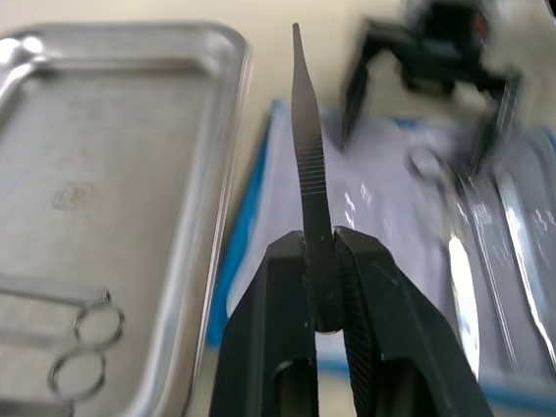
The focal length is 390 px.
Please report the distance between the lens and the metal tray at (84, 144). 27.3 centimetres.
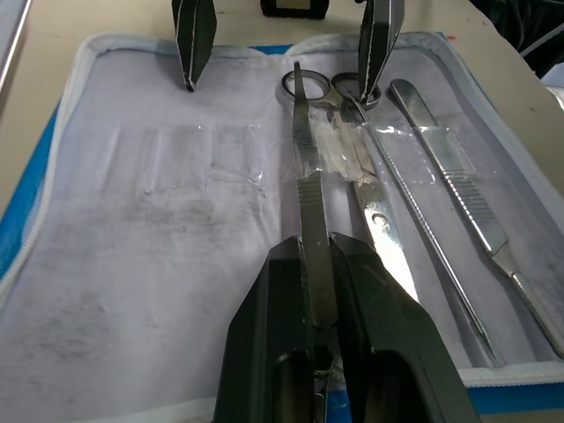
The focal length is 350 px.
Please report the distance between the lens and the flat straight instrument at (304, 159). 12.7 centimetres.
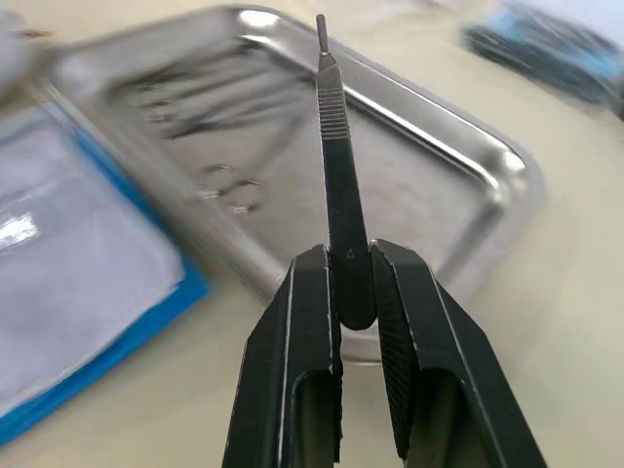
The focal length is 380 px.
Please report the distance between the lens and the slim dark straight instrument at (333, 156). 11.7 centimetres.
